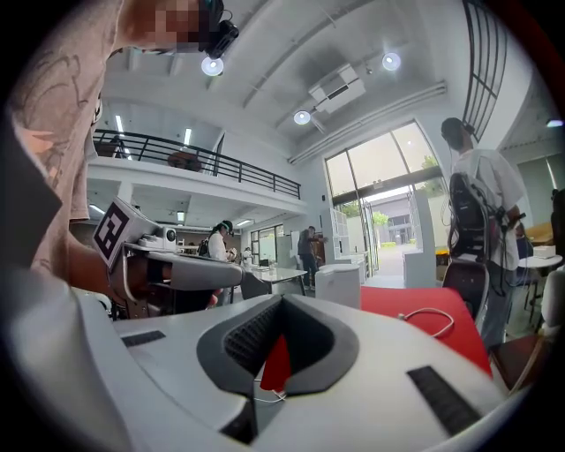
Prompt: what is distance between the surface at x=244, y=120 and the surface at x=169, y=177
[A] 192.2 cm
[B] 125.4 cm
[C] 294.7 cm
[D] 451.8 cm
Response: C

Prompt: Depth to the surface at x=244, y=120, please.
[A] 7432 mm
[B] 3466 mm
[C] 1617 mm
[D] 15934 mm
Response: B

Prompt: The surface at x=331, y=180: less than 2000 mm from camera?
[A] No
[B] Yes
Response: A

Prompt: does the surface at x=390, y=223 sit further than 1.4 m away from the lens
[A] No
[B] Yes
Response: B

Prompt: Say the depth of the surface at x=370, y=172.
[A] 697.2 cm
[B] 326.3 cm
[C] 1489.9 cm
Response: B

